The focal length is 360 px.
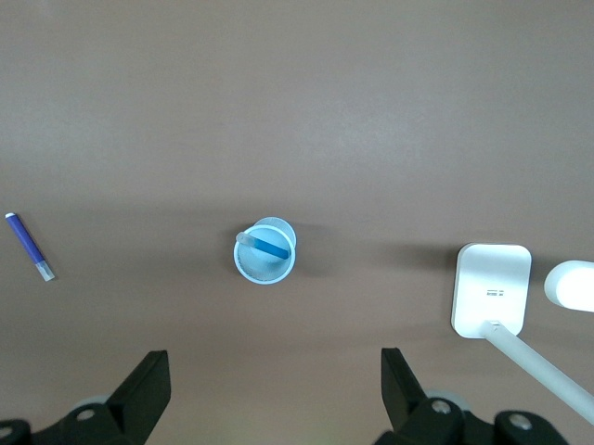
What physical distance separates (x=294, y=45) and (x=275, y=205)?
25.4 centimetres

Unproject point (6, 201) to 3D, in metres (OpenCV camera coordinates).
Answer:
(-0.507, -0.039, 0.616)

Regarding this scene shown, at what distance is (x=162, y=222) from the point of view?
0.614m

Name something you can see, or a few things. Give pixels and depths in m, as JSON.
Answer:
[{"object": "blue marker", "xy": [266, 245], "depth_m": 0.588}]

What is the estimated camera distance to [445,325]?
24.72 inches

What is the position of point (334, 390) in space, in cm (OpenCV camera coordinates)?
(6.5, 30.6, 65.5)

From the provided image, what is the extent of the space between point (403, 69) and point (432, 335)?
45.0 centimetres

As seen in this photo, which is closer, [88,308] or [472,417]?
[472,417]

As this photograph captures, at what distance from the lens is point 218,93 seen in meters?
0.575

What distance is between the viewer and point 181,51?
566mm

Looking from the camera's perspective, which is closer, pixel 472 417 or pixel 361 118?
pixel 472 417

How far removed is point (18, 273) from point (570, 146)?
0.966 m

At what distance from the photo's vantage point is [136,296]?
2.090 ft

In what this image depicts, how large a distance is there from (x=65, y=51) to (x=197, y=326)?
50.6 cm

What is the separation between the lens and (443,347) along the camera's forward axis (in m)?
0.635

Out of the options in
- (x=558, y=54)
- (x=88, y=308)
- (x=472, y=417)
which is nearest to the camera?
(x=472, y=417)

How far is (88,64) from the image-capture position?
1.883ft

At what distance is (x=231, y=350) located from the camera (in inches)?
25.54
